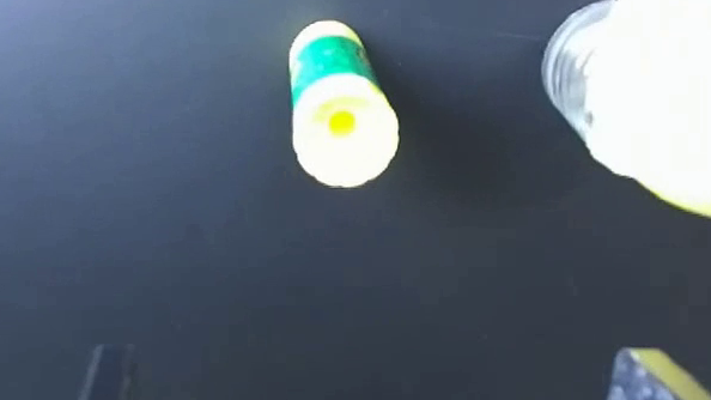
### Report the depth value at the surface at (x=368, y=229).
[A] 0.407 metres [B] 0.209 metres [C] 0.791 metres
[A]

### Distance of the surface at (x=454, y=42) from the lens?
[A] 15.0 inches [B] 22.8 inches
[A]

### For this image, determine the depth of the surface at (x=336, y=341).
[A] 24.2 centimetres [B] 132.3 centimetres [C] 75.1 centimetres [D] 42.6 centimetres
[D]

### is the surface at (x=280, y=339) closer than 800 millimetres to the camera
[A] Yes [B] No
[A]

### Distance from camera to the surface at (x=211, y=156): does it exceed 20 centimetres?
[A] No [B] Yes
[B]

